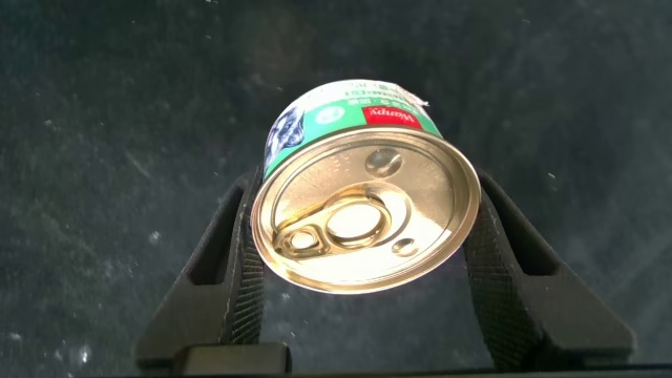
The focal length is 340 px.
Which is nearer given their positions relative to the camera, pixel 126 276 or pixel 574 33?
pixel 126 276

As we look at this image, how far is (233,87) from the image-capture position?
14.1 cm

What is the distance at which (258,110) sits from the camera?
146 millimetres

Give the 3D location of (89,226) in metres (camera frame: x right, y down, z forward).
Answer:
(-0.100, 0.016, 0.140)

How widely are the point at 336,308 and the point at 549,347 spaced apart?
4.93 inches

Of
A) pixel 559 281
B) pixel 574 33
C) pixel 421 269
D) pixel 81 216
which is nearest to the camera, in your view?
pixel 559 281

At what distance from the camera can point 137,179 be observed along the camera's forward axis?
0.140m

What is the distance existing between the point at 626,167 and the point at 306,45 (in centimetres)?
20.8

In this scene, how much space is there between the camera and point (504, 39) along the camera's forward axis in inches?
6.53

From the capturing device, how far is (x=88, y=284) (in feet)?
0.477

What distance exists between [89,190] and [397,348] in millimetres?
175

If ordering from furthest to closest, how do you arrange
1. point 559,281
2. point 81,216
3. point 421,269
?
point 81,216 → point 421,269 → point 559,281

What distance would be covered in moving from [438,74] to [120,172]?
0.486 ft

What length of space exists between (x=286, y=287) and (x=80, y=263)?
0.090 meters

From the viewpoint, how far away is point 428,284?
7.50 inches

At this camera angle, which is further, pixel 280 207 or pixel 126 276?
pixel 126 276

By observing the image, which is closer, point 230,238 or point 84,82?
point 230,238

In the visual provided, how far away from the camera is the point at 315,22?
0.143m

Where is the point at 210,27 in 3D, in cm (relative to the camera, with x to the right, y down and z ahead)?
(-4.7, -6.3, 13.4)

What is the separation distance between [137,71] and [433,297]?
0.183 meters

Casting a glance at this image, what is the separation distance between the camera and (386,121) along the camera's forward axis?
0.287 ft

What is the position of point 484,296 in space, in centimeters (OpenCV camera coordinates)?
(4.4, 3.1, 9.5)

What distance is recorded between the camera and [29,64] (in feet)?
0.401
